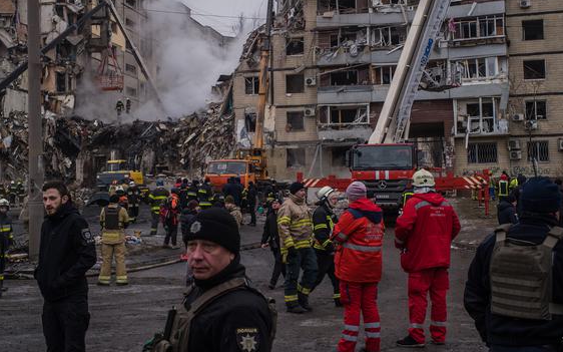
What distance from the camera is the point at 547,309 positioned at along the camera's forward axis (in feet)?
10.9

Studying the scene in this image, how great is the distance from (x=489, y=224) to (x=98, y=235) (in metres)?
13.0

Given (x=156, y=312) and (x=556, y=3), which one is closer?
(x=156, y=312)

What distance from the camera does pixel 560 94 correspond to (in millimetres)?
41904

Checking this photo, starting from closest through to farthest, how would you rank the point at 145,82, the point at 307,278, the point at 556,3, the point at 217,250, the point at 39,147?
the point at 217,250, the point at 307,278, the point at 39,147, the point at 556,3, the point at 145,82

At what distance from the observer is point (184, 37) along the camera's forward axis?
71.8m

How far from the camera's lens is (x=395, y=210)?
20.3 m

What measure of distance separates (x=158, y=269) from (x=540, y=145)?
33859 mm

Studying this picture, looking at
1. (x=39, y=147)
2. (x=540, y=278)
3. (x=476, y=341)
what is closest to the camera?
(x=540, y=278)

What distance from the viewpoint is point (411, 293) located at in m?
7.20

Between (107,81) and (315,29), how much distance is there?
23227mm

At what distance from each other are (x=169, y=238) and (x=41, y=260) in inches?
535

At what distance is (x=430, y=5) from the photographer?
23.8 metres

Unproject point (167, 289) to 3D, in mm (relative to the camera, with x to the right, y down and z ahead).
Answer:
(-2201, 2186, 11968)

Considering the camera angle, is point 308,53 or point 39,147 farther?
point 308,53

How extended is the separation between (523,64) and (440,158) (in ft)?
27.8

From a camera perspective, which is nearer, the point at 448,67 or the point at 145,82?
the point at 448,67

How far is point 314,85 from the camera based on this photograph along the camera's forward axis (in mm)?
44896

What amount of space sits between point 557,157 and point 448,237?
37.8 m

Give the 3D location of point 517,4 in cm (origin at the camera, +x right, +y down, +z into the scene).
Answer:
(1602, -1166, 4259)

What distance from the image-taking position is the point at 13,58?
5150 cm

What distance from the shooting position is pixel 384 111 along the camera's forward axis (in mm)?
23390

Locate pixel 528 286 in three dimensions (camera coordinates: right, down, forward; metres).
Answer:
(1.32, 0.59, 3.39)
